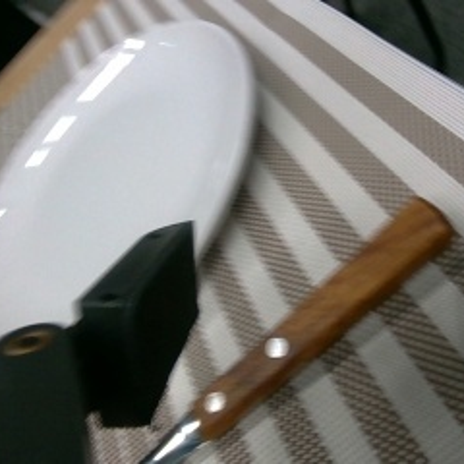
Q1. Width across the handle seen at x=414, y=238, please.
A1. 0.6 inches

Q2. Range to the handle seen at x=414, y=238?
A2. 4.8 inches

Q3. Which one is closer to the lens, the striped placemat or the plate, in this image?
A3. the striped placemat

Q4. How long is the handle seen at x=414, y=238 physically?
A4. 3.9 inches

